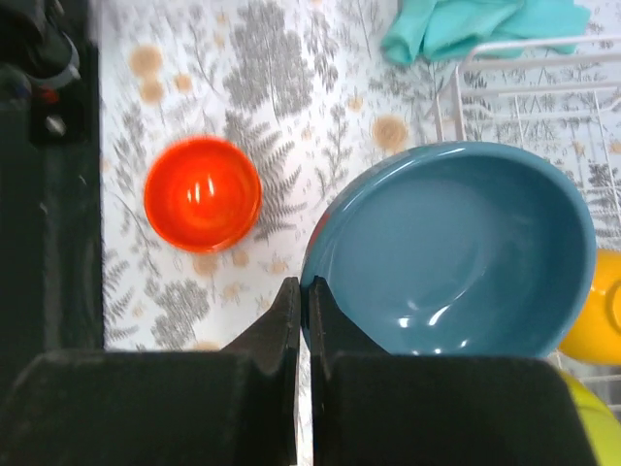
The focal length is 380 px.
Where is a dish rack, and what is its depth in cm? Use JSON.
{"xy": [544, 102], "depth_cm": 43.9}
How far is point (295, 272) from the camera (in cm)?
42.0
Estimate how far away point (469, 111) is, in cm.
43.9
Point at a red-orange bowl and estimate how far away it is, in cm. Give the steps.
Pixel: (204, 184)
Endpoints: (145, 194), (261, 194)
Apparent size = 261 - 145 = 116 px
True size ≈ 11.4 cm
Distance from the camera = focal length * true size / apparent size = 380 * 11.4 / 116 = 37.3 cm
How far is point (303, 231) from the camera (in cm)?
42.5
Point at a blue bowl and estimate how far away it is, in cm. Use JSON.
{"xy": [456, 249], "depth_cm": 17.7}
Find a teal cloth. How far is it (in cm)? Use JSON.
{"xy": [437, 29], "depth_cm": 41.8}
